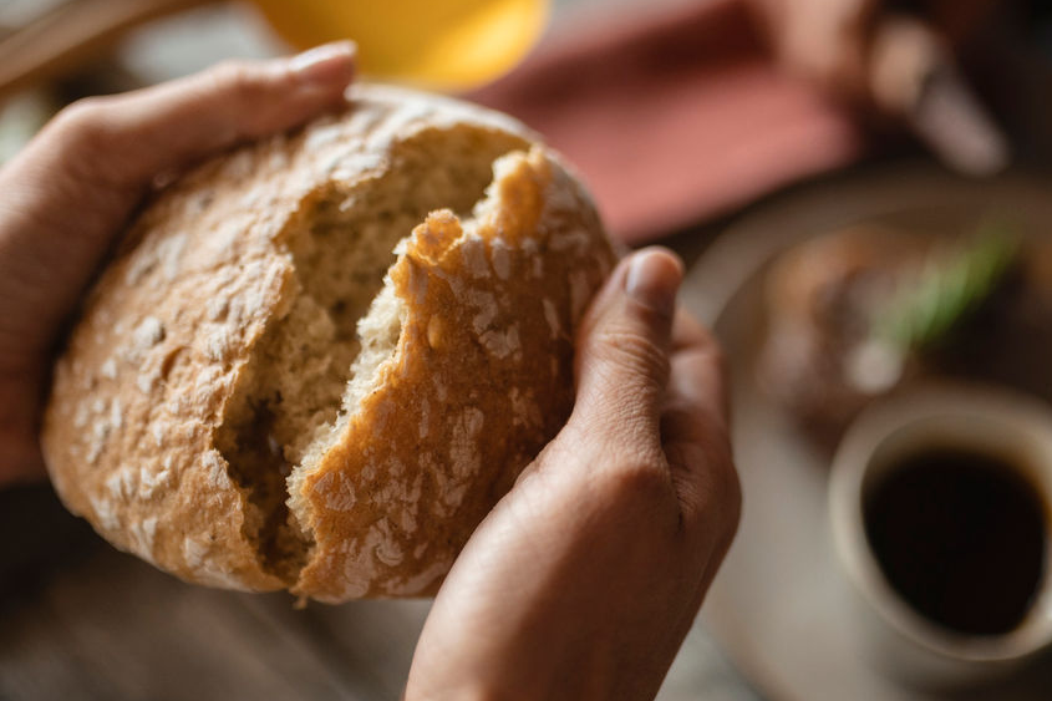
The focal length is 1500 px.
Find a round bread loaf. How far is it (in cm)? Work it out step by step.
Position in the image: (330, 350)
Edges: (96, 527), (569, 173)
Size in pixels = √((569 − 96)² + (527 − 173)²) = 591 px
Physical size ≈ 15.6 cm
Depth = focal length × physical size ÷ size in pixels = 1500 × 15.6 ÷ 591 = 39.6 cm
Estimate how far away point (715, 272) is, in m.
0.60
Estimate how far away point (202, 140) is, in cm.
42.8
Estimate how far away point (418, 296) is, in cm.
38.0
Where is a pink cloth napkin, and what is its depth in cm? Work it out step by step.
Position in the image: (674, 106)
Edges: (477, 91), (862, 145)
Size in pixels = √((862 − 477)² + (145 − 91)²) = 389 px
Physical size ≈ 16.9 cm
Depth = focal length × physical size ÷ size in pixels = 1500 × 16.9 ÷ 389 = 65.2 cm
